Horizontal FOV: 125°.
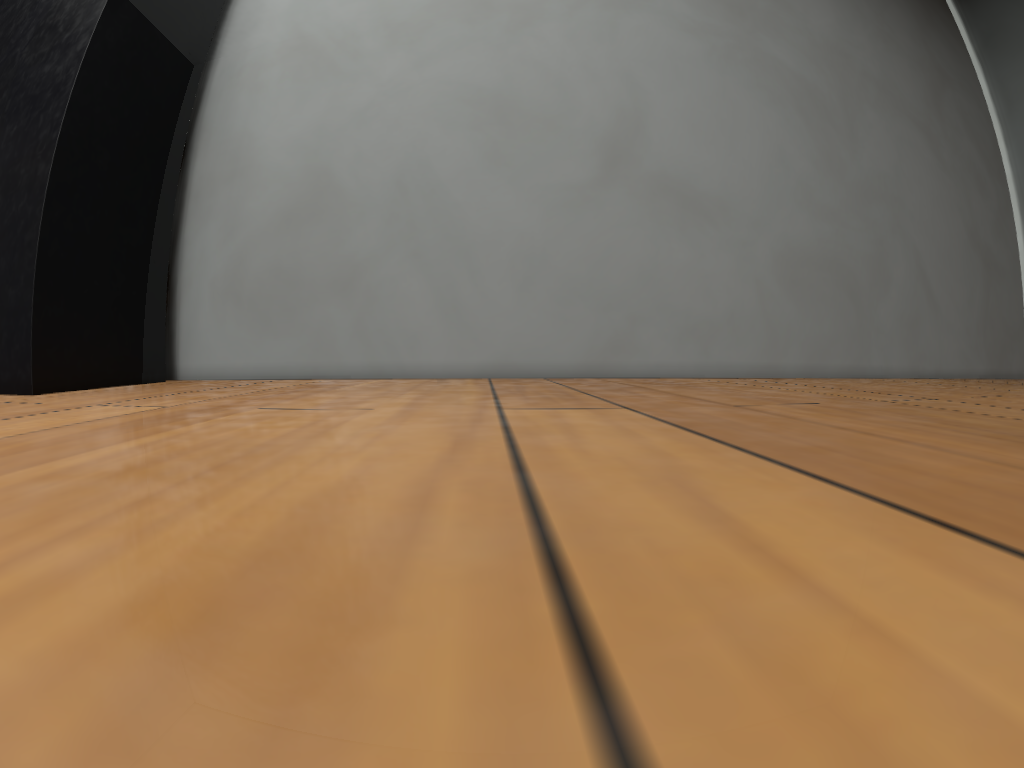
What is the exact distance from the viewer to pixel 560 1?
106.4cm

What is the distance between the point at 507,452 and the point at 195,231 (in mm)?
1253

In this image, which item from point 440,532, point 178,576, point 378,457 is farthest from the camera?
point 378,457

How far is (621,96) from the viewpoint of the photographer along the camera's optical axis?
1094 mm

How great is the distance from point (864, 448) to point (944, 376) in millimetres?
1708

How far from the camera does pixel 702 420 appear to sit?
37.5cm

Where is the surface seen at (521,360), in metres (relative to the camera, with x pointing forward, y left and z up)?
(1.119, -0.023, 0.056)

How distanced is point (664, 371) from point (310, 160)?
3.498 feet

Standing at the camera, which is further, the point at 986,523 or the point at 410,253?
the point at 410,253

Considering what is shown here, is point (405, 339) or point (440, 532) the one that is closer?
point (440, 532)

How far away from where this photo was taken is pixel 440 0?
104.2cm

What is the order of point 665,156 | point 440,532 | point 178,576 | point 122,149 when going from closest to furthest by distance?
point 178,576 → point 440,532 → point 122,149 → point 665,156

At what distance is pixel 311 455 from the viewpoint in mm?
238

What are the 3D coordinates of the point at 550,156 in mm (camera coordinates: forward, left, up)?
(1093, -97, 576)

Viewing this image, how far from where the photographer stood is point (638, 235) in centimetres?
111.9

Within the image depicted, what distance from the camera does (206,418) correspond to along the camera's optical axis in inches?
14.38

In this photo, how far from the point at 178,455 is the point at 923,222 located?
2.05 m

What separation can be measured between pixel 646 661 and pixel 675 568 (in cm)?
4.1

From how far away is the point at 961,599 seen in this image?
63 mm

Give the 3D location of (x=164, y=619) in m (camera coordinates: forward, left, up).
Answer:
(0.070, 0.072, -0.049)

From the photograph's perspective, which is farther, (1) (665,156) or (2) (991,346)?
(2) (991,346)

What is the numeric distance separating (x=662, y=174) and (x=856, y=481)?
1.15 meters

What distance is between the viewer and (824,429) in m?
0.30
